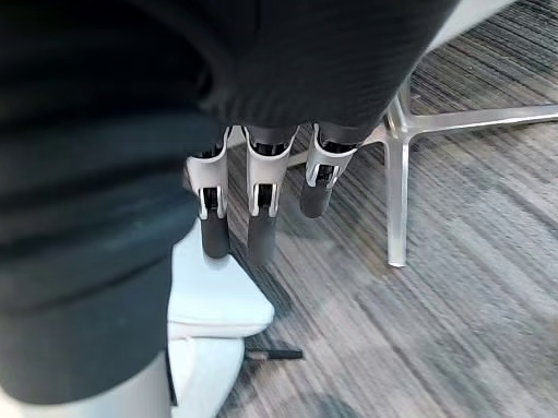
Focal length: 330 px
[INFO] the point at [276, 114]/the point at [493, 259] farther from lens: The point at [493, 259].
[INFO] the point at [263, 155]/the point at [478, 283] farther from lens: The point at [478, 283].
[INFO] the point at [517, 71]/the point at [276, 76] farther from lens: The point at [517, 71].
[INFO] estimated depth of the point at [228, 2]: 0.050 metres.
